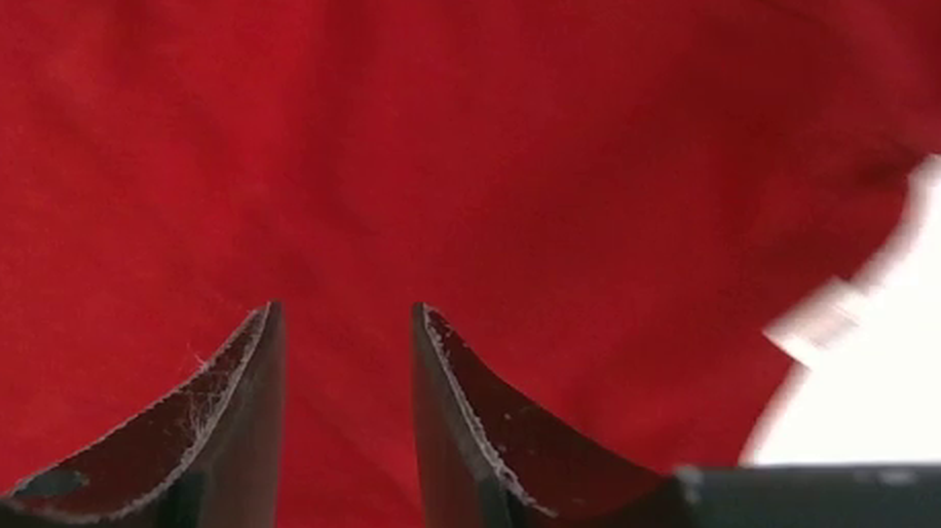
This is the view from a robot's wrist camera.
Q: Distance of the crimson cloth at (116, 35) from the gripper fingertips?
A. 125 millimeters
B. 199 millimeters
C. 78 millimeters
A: A
